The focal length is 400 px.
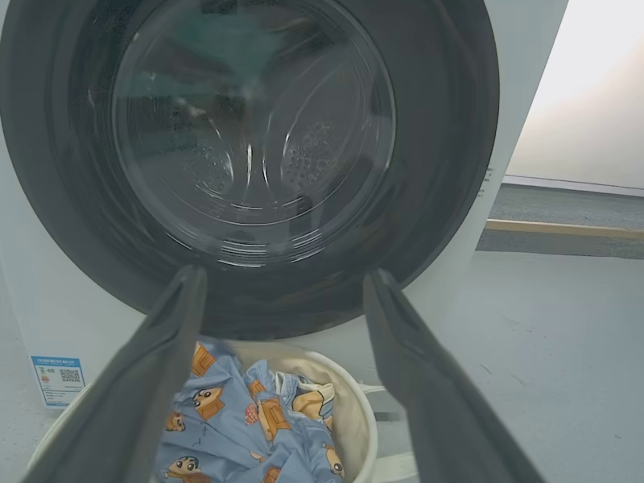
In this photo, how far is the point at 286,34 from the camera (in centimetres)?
38.3

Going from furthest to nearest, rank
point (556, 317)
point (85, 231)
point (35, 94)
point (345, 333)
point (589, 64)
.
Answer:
point (589, 64), point (556, 317), point (345, 333), point (85, 231), point (35, 94)

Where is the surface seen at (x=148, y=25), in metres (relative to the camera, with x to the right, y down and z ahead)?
(-0.162, -0.202, 0.352)

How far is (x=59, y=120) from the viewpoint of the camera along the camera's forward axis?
0.356m

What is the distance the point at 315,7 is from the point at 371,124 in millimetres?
128

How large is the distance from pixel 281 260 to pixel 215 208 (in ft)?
0.338

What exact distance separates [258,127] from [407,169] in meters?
0.170

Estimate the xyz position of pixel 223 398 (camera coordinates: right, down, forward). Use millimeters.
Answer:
(-114, 181, 448)

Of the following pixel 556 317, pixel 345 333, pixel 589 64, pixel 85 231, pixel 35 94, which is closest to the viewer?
pixel 35 94

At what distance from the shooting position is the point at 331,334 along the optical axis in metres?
0.571

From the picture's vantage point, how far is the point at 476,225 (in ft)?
1.680

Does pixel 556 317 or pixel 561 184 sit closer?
pixel 556 317

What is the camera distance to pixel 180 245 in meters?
0.465

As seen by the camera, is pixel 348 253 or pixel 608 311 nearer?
pixel 348 253

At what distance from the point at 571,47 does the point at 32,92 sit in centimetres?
160.4

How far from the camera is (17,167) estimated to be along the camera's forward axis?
0.362 meters

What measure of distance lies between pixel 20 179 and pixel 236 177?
8.67 inches

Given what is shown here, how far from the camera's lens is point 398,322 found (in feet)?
0.271

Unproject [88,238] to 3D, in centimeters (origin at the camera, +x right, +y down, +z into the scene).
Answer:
(-25.3, -0.2, 40.9)

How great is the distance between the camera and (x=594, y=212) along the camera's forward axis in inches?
57.48

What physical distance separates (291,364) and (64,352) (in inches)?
12.31

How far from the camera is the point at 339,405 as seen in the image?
50.1cm

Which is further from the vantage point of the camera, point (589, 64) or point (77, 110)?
point (589, 64)
